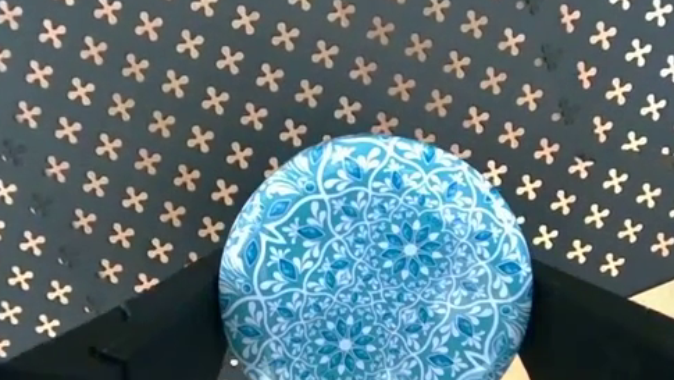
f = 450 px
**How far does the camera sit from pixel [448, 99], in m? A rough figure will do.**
0.12

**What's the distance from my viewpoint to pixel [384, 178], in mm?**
85

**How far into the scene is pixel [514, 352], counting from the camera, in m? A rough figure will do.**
0.09

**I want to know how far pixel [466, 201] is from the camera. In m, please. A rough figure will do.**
0.09

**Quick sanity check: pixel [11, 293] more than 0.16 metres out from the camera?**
No

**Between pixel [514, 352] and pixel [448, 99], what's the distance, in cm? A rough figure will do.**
7

